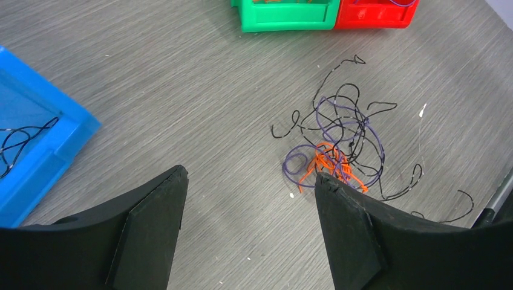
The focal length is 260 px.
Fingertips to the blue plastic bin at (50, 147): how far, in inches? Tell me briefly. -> From the end effector fingertips to the blue plastic bin at (50, 147) it is 6.4 inches.
